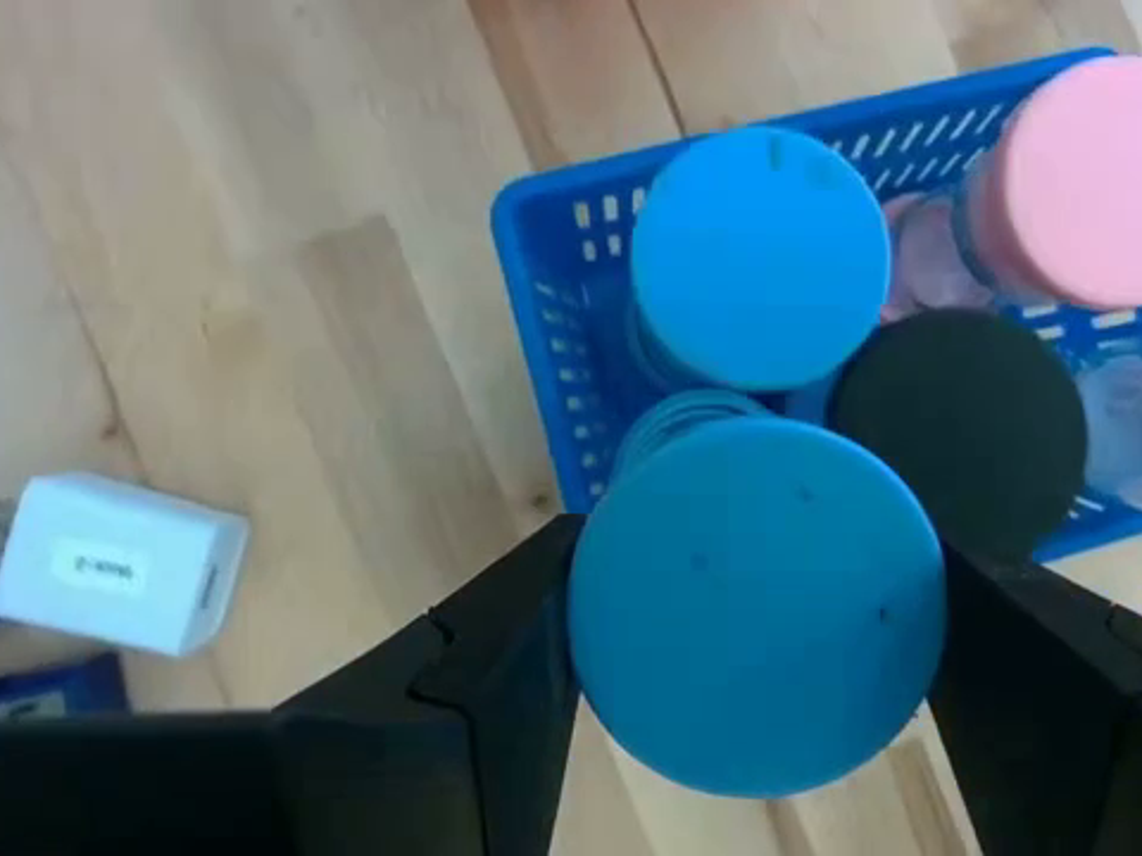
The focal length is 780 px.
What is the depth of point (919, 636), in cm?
8.8
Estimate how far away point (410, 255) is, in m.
0.22
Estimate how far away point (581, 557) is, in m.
0.09
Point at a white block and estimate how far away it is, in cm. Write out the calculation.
Position in the image: (122, 557)
Endpoints: (101, 637), (139, 487)
Size in the image = sqrt((139 - 101)^2 + (637 - 487)^2) = 155 px
True size: about 3.9 cm
Depth = focal length * true size / size in the image = 780 * 3.9 / 155 = 19.6 cm
